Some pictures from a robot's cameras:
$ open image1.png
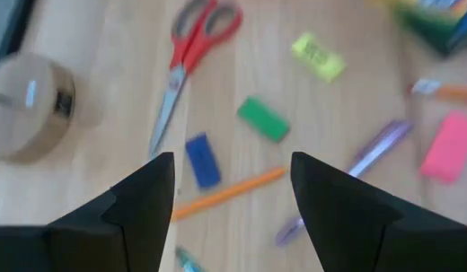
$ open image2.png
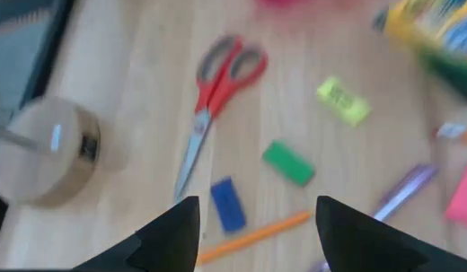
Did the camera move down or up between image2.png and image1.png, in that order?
down
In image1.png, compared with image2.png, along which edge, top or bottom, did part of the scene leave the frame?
top
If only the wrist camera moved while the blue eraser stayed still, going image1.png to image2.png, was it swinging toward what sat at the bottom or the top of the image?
the top
